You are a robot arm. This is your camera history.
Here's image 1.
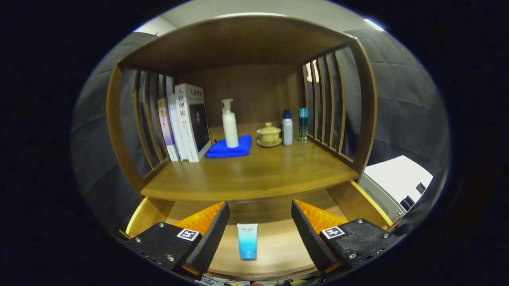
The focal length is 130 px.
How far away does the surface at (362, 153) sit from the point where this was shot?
Roughly 222 mm.
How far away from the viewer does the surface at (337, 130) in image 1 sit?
Roughly 345 mm.
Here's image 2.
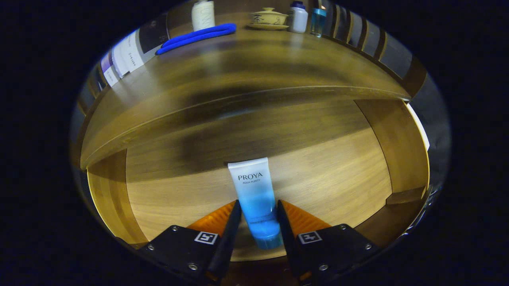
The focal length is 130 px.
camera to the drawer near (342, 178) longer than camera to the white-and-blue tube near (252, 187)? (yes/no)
Yes.
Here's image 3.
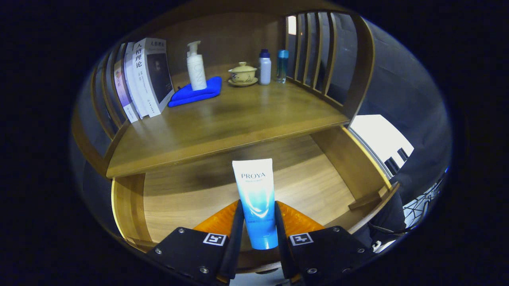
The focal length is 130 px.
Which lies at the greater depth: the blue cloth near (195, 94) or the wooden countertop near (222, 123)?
The blue cloth.
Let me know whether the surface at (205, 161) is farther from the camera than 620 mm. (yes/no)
No.
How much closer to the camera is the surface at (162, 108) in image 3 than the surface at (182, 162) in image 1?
118 mm.
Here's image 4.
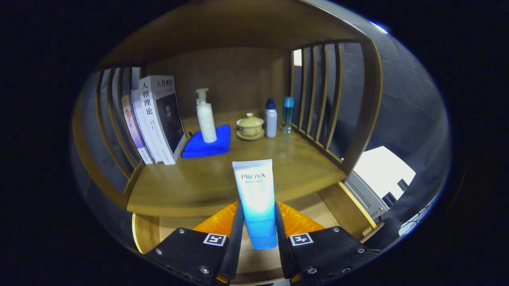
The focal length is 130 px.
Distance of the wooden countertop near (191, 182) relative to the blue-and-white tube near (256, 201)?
Roughly 187 mm.
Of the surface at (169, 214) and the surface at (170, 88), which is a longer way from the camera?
The surface at (170, 88).
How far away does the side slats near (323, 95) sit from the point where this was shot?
Roughly 287 mm.
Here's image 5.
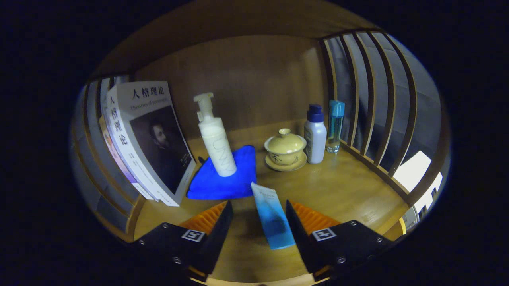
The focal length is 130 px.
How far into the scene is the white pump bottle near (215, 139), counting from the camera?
Roughly 207 mm.
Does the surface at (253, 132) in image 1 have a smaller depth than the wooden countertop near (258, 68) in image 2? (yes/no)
No.
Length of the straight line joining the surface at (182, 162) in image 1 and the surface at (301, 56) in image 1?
Roughly 580 mm.
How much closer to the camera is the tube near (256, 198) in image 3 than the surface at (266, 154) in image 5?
195 mm.
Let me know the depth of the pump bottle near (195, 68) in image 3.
Roughly 244 mm.
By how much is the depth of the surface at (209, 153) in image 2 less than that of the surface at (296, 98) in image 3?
117 mm.
